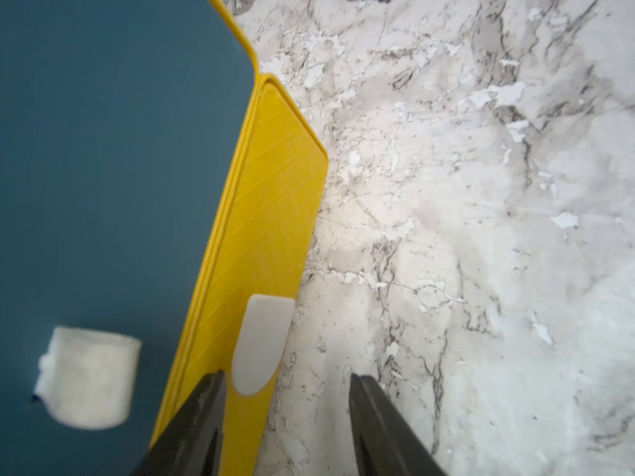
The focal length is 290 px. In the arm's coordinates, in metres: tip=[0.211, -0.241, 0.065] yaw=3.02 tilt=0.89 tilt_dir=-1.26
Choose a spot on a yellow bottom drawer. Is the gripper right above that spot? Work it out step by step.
Yellow bottom drawer: pixel (269, 206)
Going straight down, the gripper lands at: (336, 364)
Gap right in the image ≈ -0.005 m
Gap up in the image ≈ 0.059 m
Image right, in the arm's axes = (cos(yaw), sin(yaw)) = (cos(3.02), sin(3.02)) = (-0.993, 0.121)
Image up, in the arm's axes = (-sin(yaw), cos(yaw)) = (-0.121, -0.993)
Move = gap right * image right + gap up * image up = -0.005 * (-0.993, 0.121) + 0.059 * (-0.121, -0.993) = (-0.002, -0.059) m
Target = tip + move = (0.211, -0.241) + (-0.002, -0.059) = (0.209, -0.300) m
Length of the move = sqrt((-0.002)^2 + (-0.059)^2) = 0.059 m
Lined up (within 0.02 m)? 0.059 >= 0.02, so no
